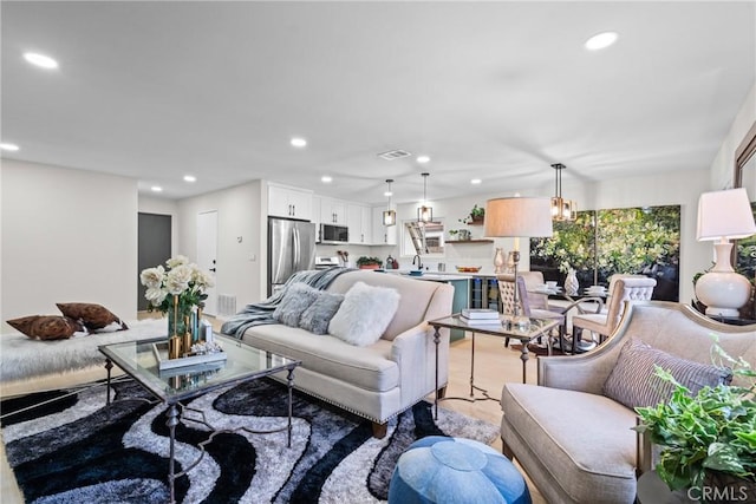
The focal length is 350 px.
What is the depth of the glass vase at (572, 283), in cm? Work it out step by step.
Opposite edges: (573, 268), (569, 296)
Physical size ~ 34.0 cm
Size in pixels = sqrt((573 - 569)**2 + (296 - 268)**2) = 28 px
Depth = focal length * physical size / size in pixels = 350 * 34.0 / 28 = 425.0 cm
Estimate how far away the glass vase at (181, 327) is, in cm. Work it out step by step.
Opposite edges: (177, 295), (176, 359)
Physical size ~ 38.5 cm
Size in pixels = sqrt((177 - 176)**2 + (359 - 295)**2) = 64 px
Depth = focal length * physical size / size in pixels = 350 * 38.5 / 64 = 210.5 cm
